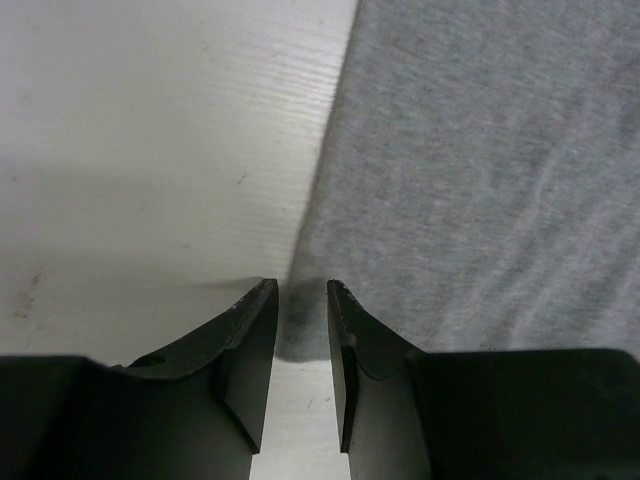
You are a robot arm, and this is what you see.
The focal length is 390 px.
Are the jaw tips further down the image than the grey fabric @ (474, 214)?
Yes

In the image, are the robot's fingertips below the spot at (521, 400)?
No

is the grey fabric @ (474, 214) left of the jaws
No

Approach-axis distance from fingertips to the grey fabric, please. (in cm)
3.8 cm

